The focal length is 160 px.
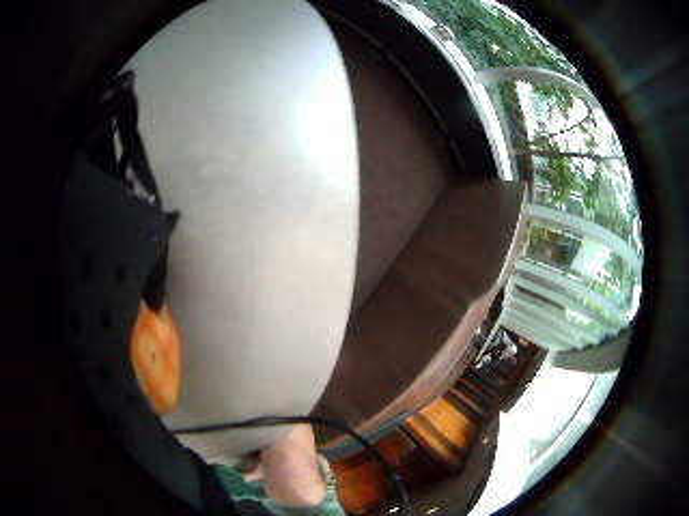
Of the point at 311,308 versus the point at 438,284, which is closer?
the point at 311,308

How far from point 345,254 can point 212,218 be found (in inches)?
3.42

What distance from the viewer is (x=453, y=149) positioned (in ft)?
2.531

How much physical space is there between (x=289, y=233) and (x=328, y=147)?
0.193ft

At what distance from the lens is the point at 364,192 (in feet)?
2.043

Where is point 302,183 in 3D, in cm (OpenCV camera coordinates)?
(-2.8, -3.8, 9.0)

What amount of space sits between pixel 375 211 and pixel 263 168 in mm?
618

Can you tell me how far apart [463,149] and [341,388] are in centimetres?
133.8

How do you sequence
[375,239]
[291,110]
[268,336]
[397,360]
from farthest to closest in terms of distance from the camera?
1. [375,239]
2. [397,360]
3. [268,336]
4. [291,110]

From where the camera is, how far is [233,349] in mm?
91

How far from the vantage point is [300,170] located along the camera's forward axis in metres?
0.087

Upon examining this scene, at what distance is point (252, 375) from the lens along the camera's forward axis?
0.339 ft

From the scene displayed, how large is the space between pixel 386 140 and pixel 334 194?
69.0 cm

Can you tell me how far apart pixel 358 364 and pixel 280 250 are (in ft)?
2.112

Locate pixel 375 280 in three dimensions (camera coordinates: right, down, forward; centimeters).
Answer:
(12.2, 15.1, 74.9)

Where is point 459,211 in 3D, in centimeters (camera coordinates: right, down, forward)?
(52.9, -17.8, 67.8)

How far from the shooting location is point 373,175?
62.3cm

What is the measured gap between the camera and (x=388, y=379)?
0.444 meters

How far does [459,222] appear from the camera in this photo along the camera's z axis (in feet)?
2.123

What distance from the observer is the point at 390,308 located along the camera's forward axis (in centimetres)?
63.1

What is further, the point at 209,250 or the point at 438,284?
the point at 438,284

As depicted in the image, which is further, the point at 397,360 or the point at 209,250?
the point at 397,360

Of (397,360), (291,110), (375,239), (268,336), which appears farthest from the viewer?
(375,239)
